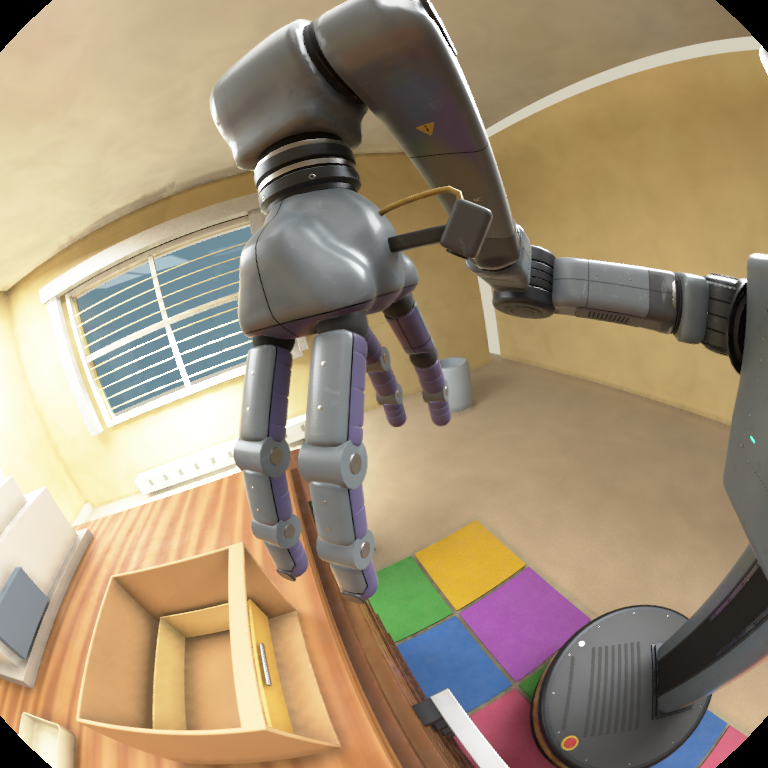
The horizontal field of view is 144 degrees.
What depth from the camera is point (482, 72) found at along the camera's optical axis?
4.016 ft

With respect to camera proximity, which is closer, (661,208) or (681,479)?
(681,479)

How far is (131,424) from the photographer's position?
2.28 metres

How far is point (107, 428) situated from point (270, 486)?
11.259ft

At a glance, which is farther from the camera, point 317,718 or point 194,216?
point 194,216

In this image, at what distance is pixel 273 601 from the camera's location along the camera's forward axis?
32.2 cm

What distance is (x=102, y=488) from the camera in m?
2.21

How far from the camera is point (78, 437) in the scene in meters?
2.02

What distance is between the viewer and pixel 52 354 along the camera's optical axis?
1.75 meters

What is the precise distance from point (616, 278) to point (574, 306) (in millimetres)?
81

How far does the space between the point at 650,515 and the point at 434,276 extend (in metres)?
2.92

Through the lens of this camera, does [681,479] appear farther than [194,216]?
No

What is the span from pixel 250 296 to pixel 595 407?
274.2cm

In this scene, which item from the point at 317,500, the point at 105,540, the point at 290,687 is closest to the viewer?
the point at 317,500

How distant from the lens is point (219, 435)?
267.5 cm

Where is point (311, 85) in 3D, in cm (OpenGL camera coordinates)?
(-3.5, 14.6, -9.5)

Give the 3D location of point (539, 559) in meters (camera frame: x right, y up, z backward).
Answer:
(0.724, -0.817, -1.134)

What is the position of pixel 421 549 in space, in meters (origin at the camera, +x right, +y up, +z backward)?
(0.191, -0.844, -1.396)

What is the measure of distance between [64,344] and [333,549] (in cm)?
337.7

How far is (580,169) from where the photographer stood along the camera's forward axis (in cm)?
177.0

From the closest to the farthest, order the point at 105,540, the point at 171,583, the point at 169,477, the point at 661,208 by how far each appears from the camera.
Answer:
the point at 171,583 < the point at 105,540 < the point at 661,208 < the point at 169,477

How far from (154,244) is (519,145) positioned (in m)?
3.53

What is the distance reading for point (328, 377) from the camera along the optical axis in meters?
0.12
